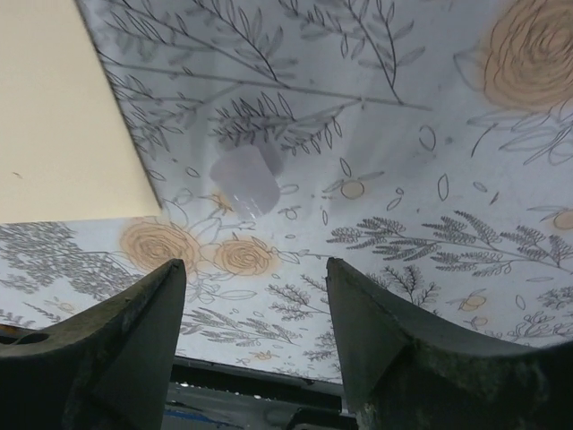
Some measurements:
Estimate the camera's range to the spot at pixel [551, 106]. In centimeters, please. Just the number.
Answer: 13.3
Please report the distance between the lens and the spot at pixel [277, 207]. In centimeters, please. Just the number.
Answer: 16.6
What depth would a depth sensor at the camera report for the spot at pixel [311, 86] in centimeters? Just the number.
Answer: 13.0
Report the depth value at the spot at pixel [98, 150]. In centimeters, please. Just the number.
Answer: 14.7
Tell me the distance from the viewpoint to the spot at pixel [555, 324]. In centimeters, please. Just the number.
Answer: 21.5
